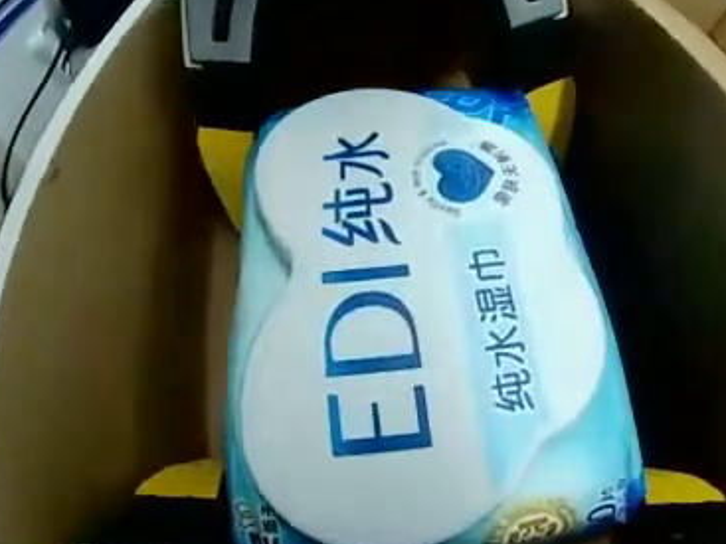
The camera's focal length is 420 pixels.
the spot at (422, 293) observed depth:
0.079 meters.
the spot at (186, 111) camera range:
0.150 meters.
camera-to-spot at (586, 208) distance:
0.125 meters.
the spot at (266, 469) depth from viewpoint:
0.069 meters.
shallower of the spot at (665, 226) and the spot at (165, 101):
The spot at (665, 226).
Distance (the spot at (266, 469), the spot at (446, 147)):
0.080 meters.
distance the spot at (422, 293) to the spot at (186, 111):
0.129 meters.
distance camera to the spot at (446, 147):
0.095 meters.
